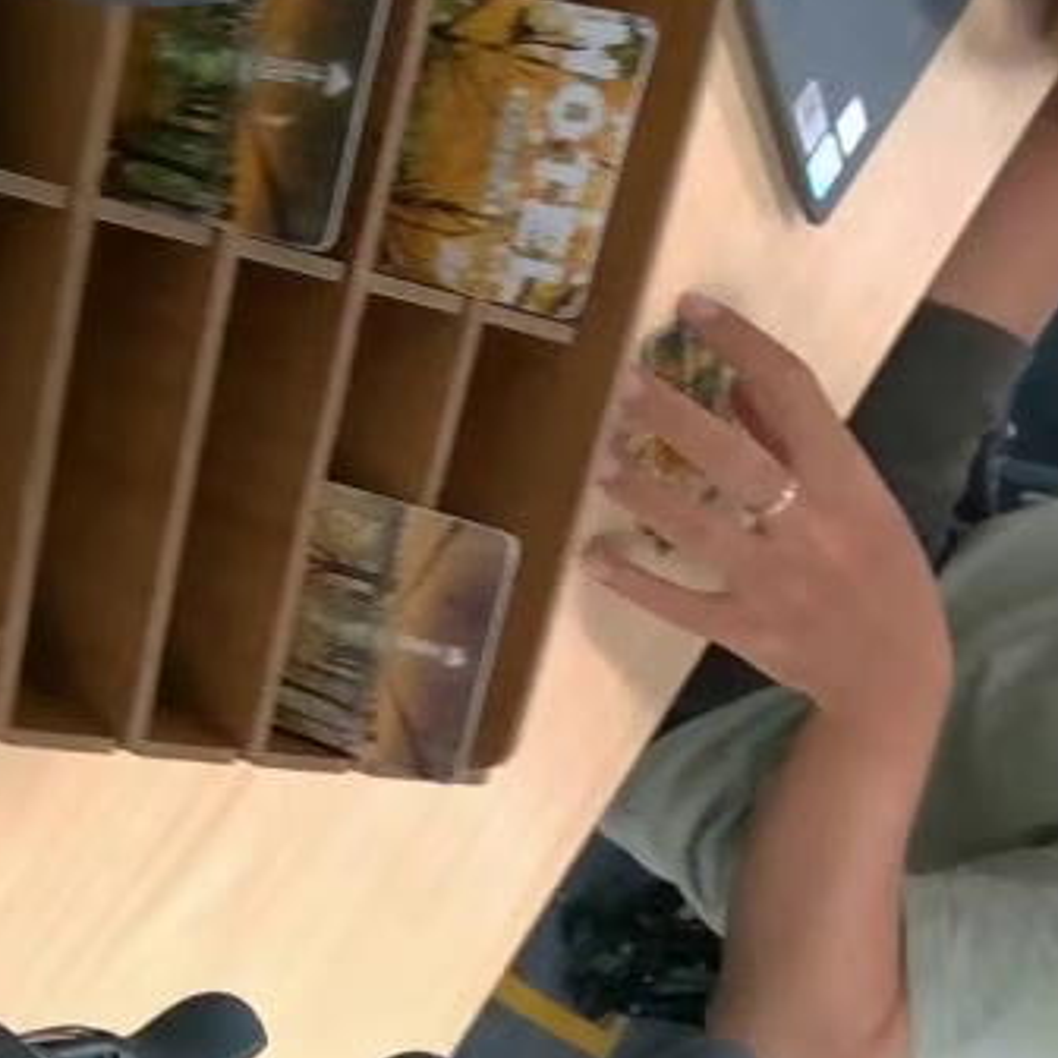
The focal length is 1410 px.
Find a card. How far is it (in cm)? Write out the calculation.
Pixel: (404, 593)
Edges: (362, 764), (424, 510)
Size in the image = √((424 - 362)² + (764 - 510)²) = 261 px
True size ≈ 5.9 cm
Distance = focal length · true size / size in the image = 1410 · 5.9 / 261 = 31.9 cm
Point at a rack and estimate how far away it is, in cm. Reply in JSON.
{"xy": [42, 388], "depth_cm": 26.3}
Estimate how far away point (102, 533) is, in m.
0.29
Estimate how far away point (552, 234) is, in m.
0.28
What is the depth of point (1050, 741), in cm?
69.5
